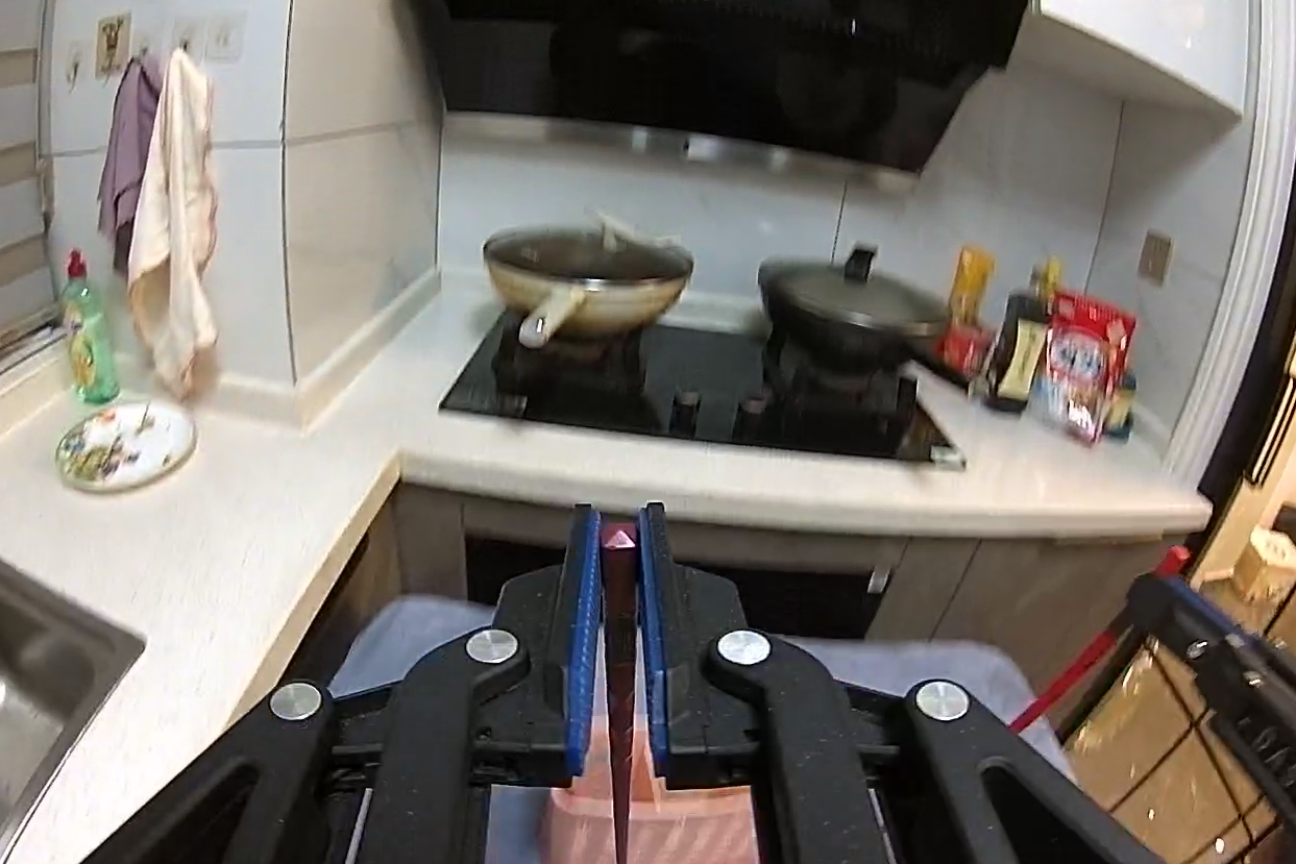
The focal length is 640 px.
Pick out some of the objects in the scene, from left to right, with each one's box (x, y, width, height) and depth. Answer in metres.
- white floral plate: [55, 400, 142, 93]; 0.624 m
- green dish soap bottle: [60, 249, 60, 155]; 0.681 m
- white towel: [128, 48, 89, 349]; 0.628 m
- black gas stove: [441, 315, 523, 153]; 1.018 m
- black wok with lid: [759, 244, 189, 126]; 0.857 m
- dark sauce bottle: [981, 257, 80, 158]; 0.992 m
- red seasoning bag: [1030, 291, 105, 152]; 0.949 m

